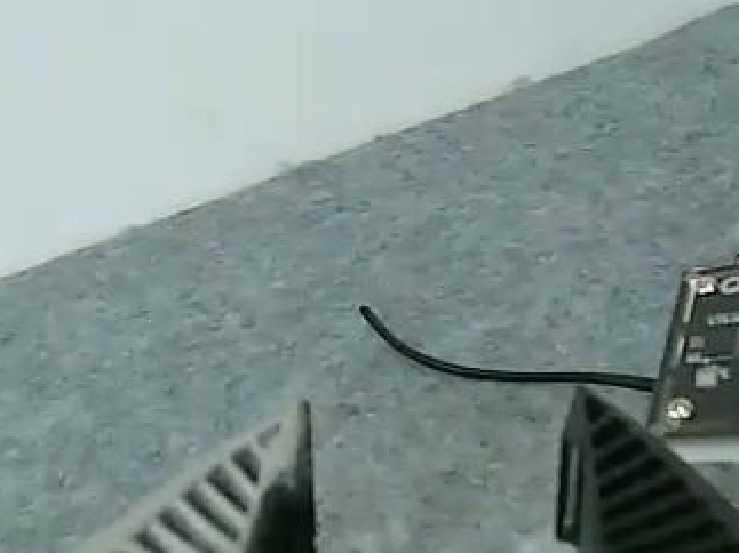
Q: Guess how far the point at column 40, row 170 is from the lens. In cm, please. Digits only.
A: 44.4
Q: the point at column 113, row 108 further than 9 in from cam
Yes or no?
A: yes
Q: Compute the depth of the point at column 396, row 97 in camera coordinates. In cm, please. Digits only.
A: 47.4
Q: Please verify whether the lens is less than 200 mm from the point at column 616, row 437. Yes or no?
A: yes
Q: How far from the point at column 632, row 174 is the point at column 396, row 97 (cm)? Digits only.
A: 12.2
